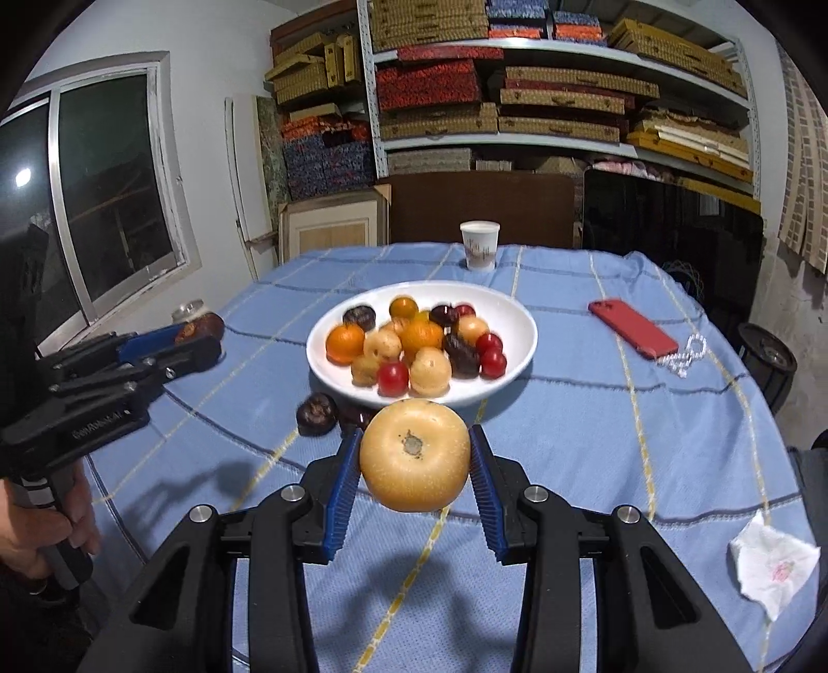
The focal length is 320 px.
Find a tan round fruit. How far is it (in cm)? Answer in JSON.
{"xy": [415, 449], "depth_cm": 10.3}
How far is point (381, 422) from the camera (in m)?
0.110
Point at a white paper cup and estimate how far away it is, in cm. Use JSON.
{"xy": [478, 232], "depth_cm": 52.4}
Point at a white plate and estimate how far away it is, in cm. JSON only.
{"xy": [510, 321], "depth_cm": 37.3}
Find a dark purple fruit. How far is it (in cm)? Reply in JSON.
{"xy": [317, 414], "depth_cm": 27.6}
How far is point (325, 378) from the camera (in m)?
0.283
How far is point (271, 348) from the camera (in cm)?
41.8
